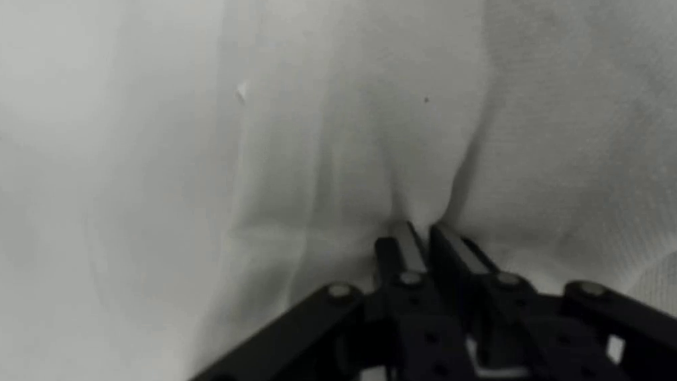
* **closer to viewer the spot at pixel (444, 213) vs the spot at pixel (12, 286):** The spot at pixel (444, 213).
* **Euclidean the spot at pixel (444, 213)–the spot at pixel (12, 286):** 18.0 cm.
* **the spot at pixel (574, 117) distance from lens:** 15.0 cm.
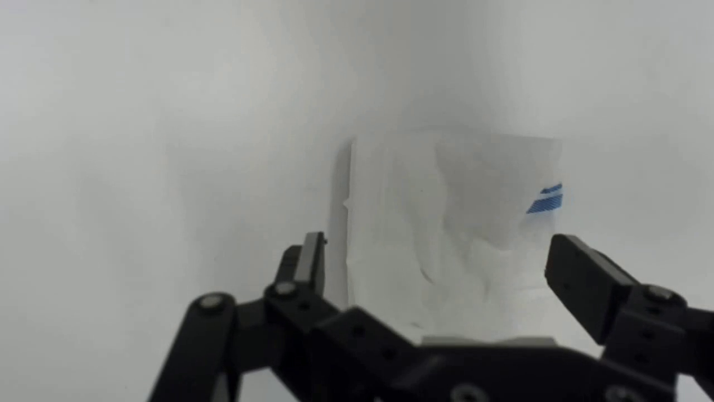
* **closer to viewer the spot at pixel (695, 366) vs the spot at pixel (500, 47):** The spot at pixel (695, 366).
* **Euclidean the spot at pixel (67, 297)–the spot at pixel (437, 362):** 39.6 cm.
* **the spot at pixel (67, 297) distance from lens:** 36.3 cm.
